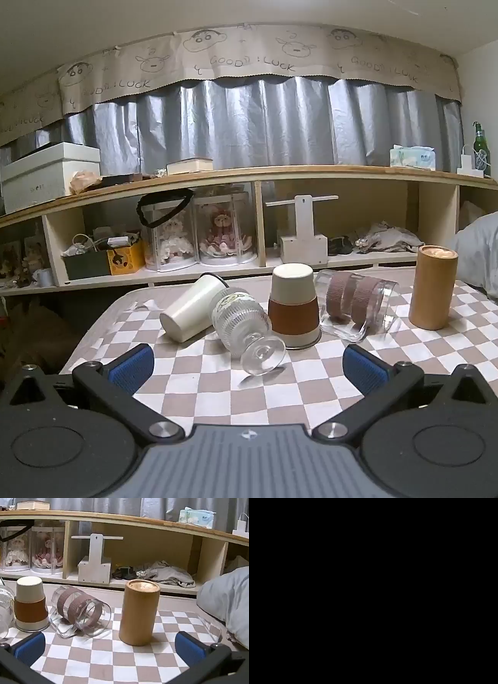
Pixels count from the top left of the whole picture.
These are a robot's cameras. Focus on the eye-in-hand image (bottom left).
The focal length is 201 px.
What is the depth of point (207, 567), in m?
0.940
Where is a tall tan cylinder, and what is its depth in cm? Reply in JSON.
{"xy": [138, 612], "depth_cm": 36.9}
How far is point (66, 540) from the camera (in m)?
0.783
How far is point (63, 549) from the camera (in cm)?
87.1
